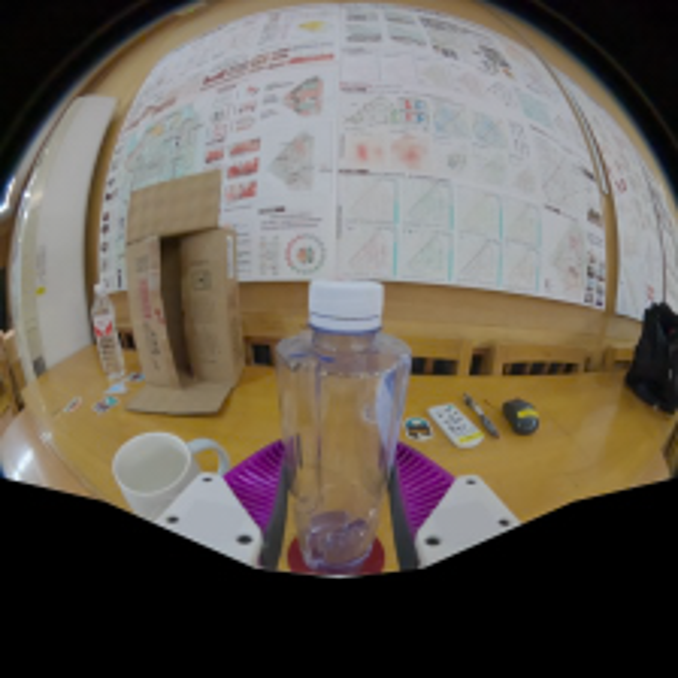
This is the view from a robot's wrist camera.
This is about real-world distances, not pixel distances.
The estimated distance from the spot at [352, 425] to the spot at [146, 470] is 21.8 cm.
In camera coordinates, the spot at [337, 346] has a depth of 10.5 cm.
The estimated distance from the spot at [543, 391] to the spot at [189, 240] is 79.4 cm.
Looking at the spot at [319, 183] and the spot at [189, 240], the camera sits closer to the spot at [189, 240].
Measured from the camera, the spot at [543, 391] is 45.4 cm away.
For the spot at [146, 470] versus the spot at [246, 240], the deeper object is the spot at [246, 240].
The z-distance from the camera to the spot at [352, 425] is 10.0 cm.
The real-world distance between the spot at [337, 346] and the spot at [246, 240] is approximately 52.8 cm.
